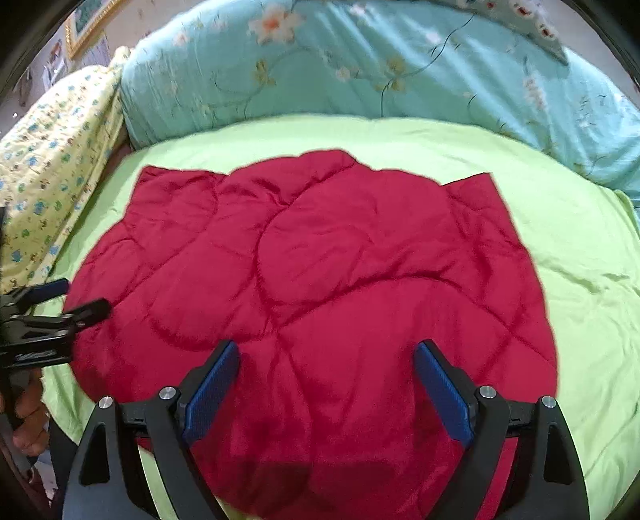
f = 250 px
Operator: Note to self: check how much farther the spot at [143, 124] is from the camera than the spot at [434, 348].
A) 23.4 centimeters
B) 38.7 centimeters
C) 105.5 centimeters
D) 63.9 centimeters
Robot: B
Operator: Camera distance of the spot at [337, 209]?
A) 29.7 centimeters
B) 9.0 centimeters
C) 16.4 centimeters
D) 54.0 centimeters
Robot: C
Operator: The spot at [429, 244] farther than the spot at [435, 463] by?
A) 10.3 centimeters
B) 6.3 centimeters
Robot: B
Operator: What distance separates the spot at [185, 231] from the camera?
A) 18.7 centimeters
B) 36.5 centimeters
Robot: A
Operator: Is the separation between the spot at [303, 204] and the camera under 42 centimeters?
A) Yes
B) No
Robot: A
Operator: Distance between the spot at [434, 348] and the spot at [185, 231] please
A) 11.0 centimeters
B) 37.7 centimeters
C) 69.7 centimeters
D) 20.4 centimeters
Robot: D
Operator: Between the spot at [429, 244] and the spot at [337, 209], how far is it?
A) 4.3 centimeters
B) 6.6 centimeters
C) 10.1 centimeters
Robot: B
